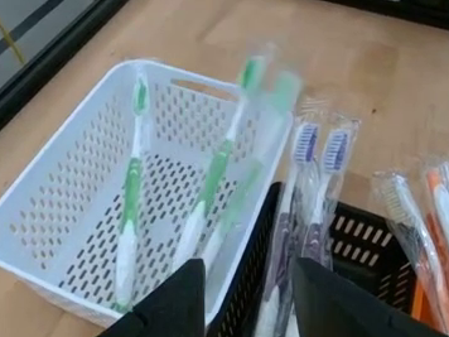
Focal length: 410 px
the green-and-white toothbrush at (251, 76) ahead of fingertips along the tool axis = 0.215 meters
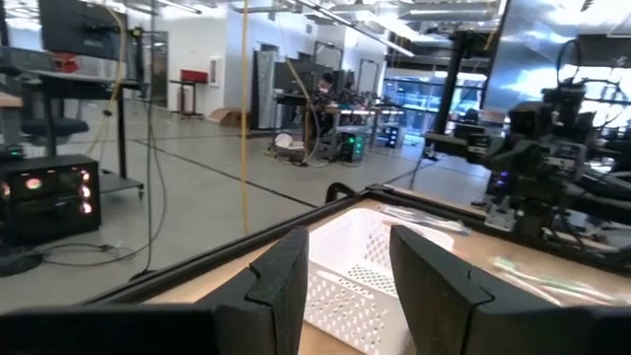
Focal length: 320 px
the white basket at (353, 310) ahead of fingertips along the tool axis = 0.207 meters
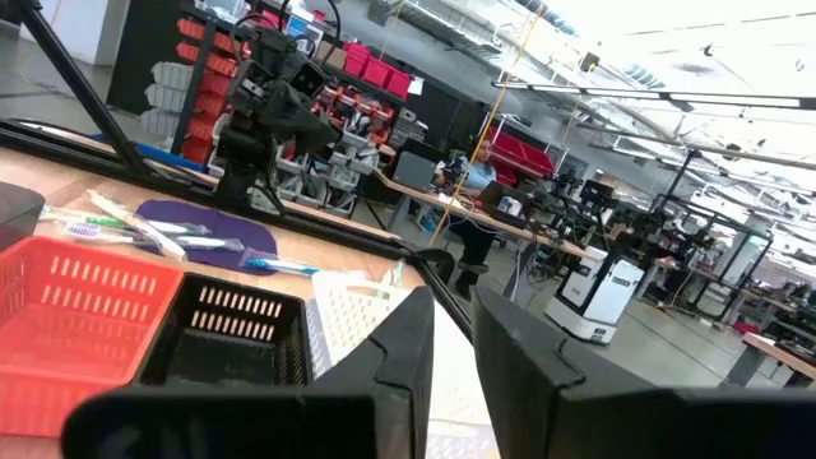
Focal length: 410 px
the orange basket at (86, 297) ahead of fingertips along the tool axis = 0.207 meters
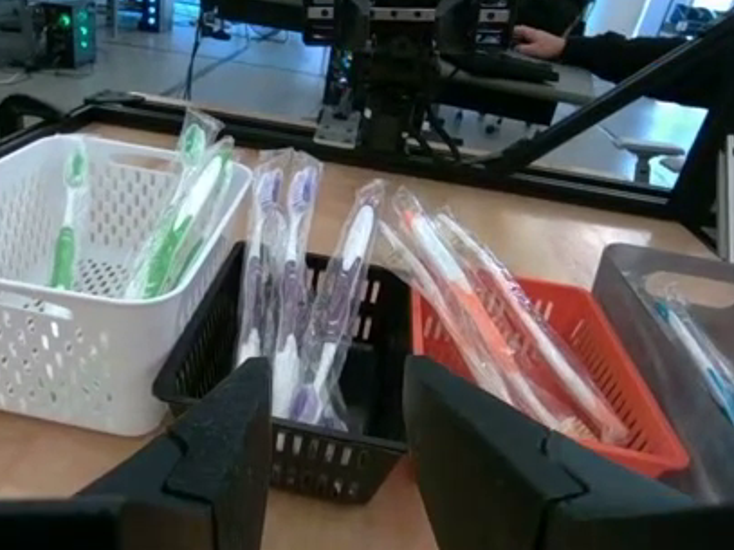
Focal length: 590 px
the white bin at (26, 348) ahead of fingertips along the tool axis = 0.129 meters
